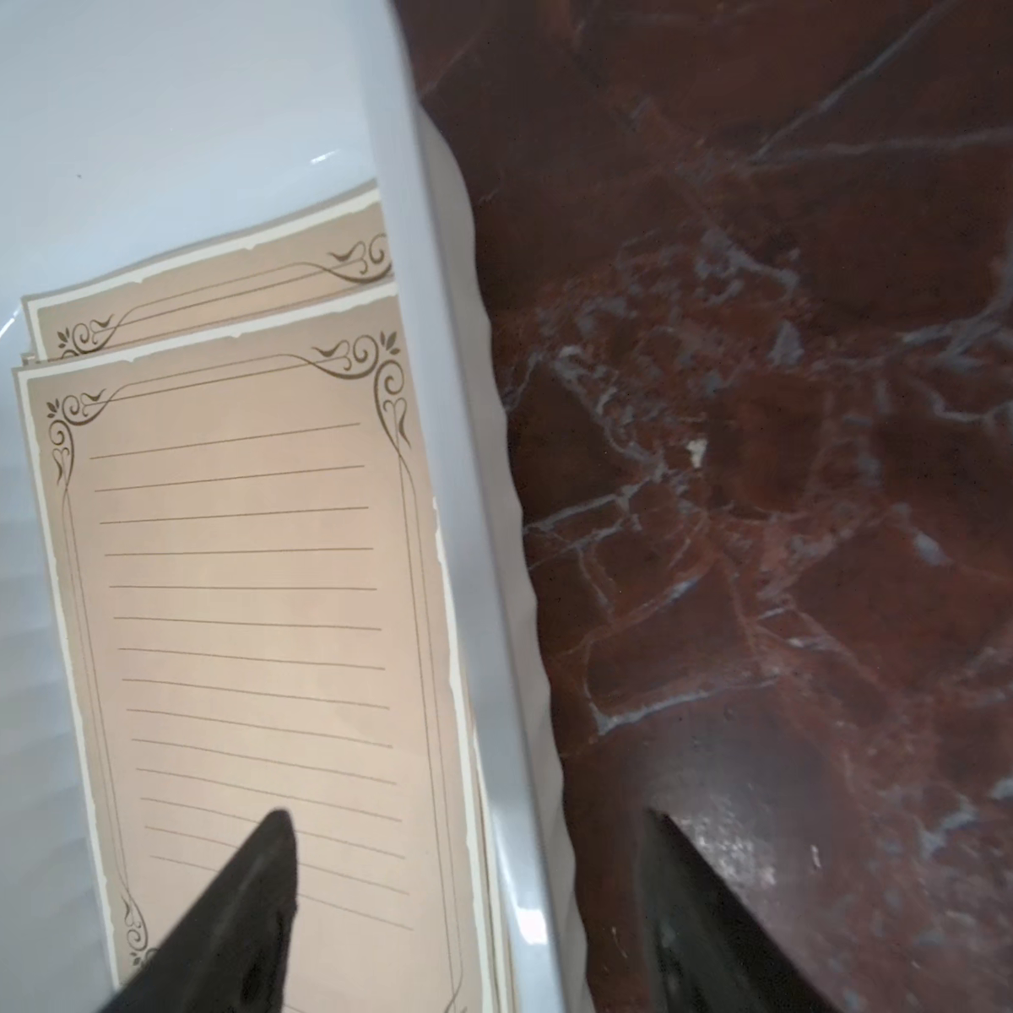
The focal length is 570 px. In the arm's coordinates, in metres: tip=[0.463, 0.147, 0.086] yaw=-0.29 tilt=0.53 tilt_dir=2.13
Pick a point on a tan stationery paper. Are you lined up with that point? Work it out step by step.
Tan stationery paper: at (297, 262)
Where the gripper would land: (571, 668)
Offset right in the image ≈ -0.085 m
Offset up in the image ≈ 0.110 m
Image right, in the arm's axes = (cos(yaw), sin(yaw)) = (cos(-0.29), sin(-0.29)) = (0.958, -0.286)
Image up, in the arm's axes = (-sin(yaw), cos(yaw)) = (0.286, 0.958)
Move = offset right × image right + offset up × image up = -0.085 × (0.958, -0.286) + 0.110 × (0.286, 0.958) = (-0.050, 0.130) m
Goal = tip + move = (0.463, 0.147) + (-0.050, 0.130) = (0.413, 0.277) m
Length of the move = √((-0.050)² + 0.130²) = 0.139 m
Lined up (within 0.02 m)? 0.139 ≥ 0.02, so no
